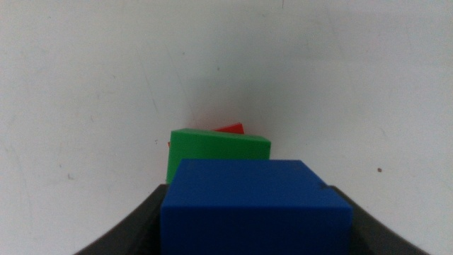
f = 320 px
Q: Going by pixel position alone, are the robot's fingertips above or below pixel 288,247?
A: above
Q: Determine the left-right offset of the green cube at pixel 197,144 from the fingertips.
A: 0.024 m to the left
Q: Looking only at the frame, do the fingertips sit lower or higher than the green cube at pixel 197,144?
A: lower
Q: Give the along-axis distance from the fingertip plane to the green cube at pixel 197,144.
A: ~0.072 m
